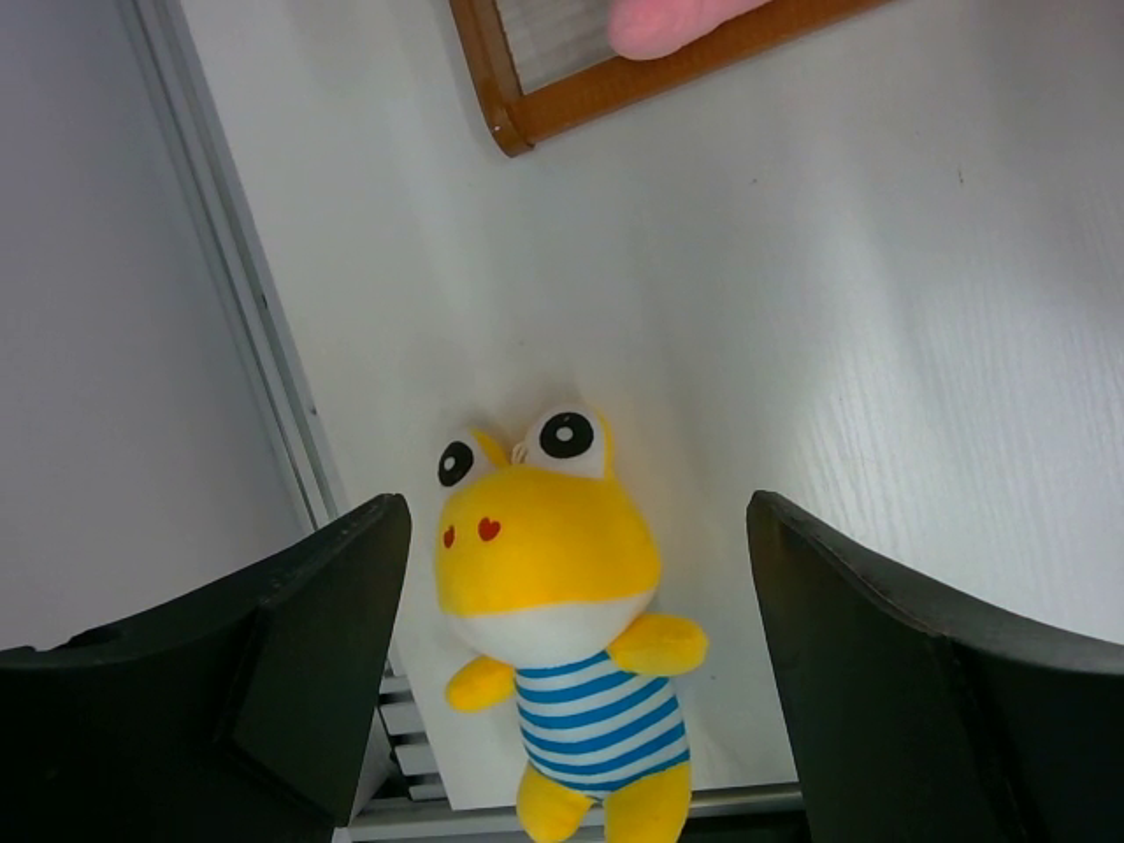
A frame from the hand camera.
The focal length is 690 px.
Determine the physical width of the blue-striped shirt at (x=603, y=727). Give it in mm. Number only.

76

